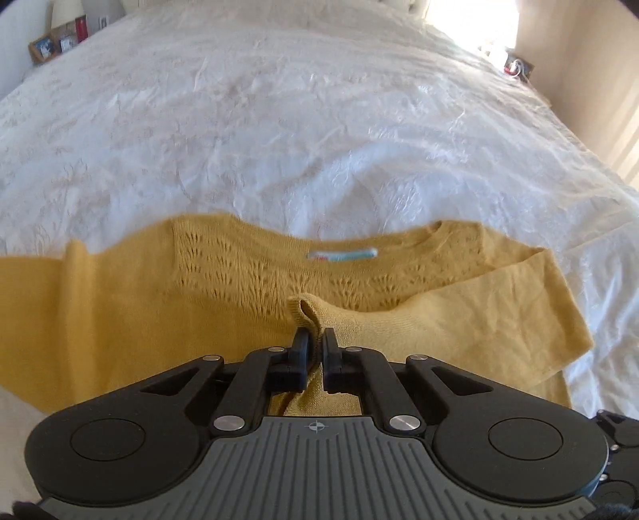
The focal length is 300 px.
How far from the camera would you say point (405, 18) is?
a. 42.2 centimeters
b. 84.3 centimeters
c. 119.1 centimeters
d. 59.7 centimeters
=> b
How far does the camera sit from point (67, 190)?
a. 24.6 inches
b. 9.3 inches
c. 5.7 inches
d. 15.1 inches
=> b
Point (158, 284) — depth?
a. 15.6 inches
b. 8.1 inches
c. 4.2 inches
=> b
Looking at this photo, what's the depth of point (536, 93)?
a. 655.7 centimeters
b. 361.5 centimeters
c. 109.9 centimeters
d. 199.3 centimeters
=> c
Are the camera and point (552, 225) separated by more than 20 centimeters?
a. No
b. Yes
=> b
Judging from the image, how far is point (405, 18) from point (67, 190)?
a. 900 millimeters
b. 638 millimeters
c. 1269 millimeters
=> c
